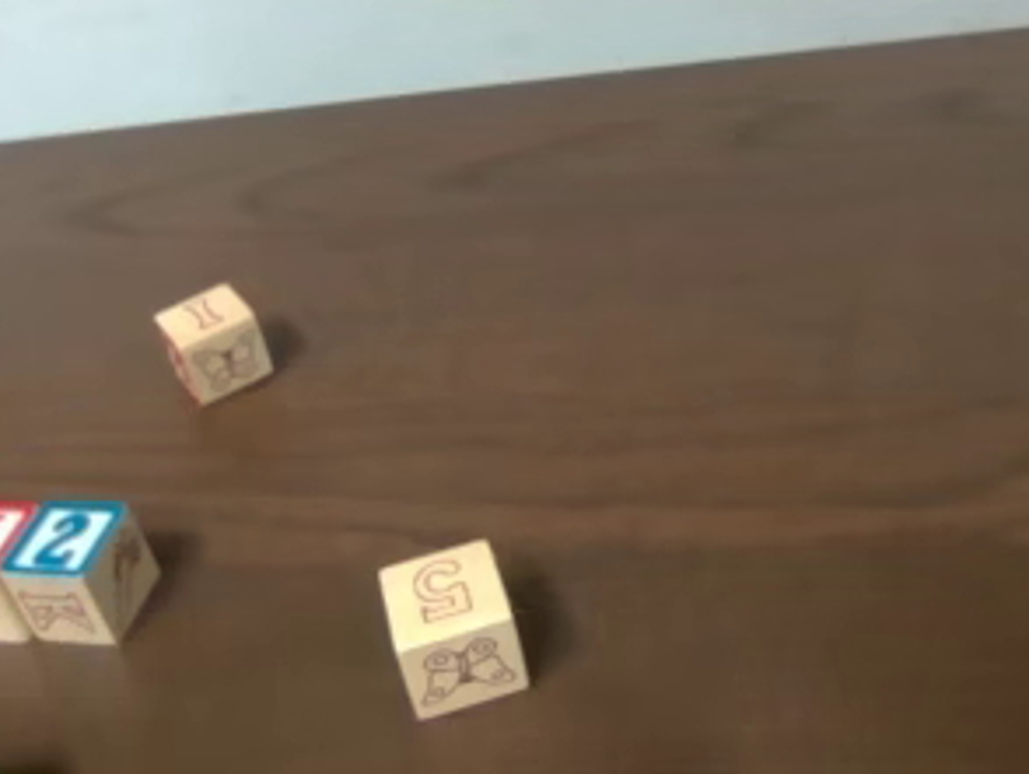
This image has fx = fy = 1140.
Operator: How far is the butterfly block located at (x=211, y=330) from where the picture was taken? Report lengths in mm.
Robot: 411
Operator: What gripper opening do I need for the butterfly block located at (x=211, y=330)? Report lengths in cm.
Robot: 3.4
